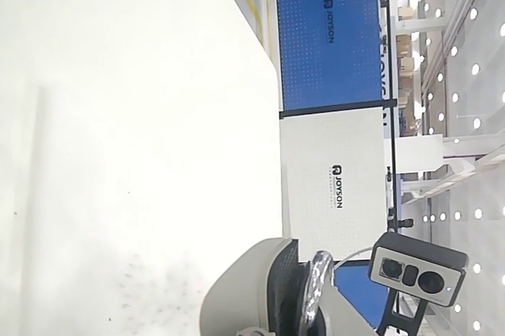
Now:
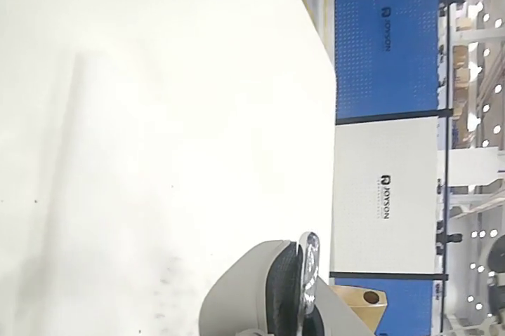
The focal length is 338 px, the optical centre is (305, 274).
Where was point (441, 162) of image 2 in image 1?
[388, 150]
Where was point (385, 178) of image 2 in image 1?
[336, 168]
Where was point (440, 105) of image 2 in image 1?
[385, 95]
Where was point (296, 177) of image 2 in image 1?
[244, 175]
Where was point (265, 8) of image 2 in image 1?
[203, 20]
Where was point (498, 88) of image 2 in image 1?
[440, 77]
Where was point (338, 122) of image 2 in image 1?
[284, 114]
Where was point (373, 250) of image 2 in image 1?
[330, 239]
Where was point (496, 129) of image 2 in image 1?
[440, 116]
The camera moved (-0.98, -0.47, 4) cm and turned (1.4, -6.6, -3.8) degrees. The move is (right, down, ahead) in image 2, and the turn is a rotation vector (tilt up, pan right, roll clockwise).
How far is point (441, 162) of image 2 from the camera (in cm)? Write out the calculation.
Same point in image 1: (388, 150)
Lens distortion: small
Corrected for the turn = (388, 150) rotated by (-1.4, 6.6, 3.8) degrees = (438, 162)
Disparity in x = 438 - 441 = -3 px, too small to triangulate
Estimated depth ≈ 284.3 cm
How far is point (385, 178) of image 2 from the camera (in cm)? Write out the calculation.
Same point in image 1: (336, 168)
Lens distortion: small
Corrected for the turn = (336, 168) rotated by (-1.4, 6.6, 3.8) degrees = (382, 179)
Disparity in x = 382 - 385 = -3 px, too small to triangulate
Estimated depth ≈ 301.3 cm
